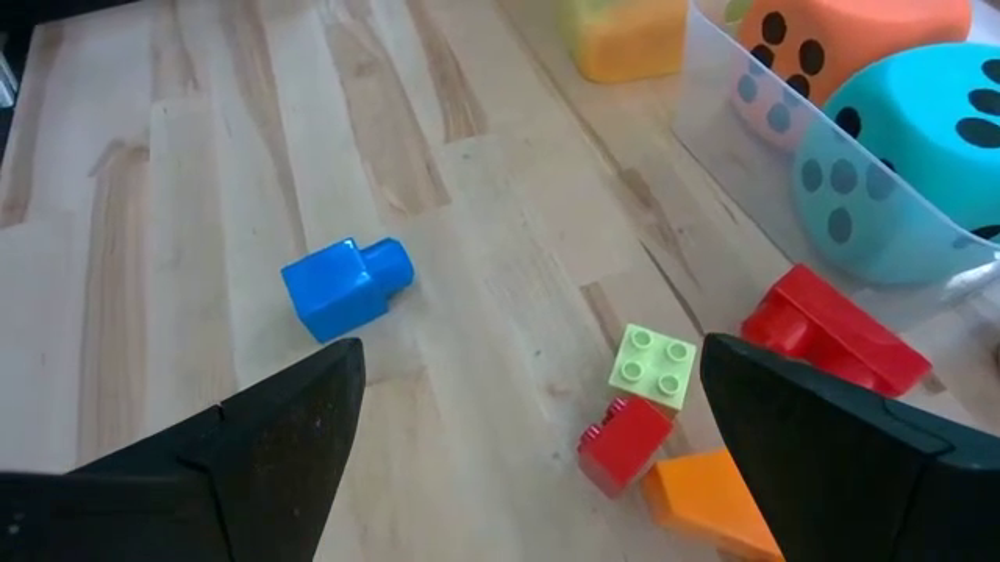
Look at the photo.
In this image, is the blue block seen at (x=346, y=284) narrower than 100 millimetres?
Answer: yes
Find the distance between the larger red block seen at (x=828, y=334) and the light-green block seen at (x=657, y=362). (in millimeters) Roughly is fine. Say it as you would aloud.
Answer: seventy-two millimetres
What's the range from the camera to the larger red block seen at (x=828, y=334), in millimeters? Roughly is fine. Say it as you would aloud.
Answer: two hundred thirteen millimetres
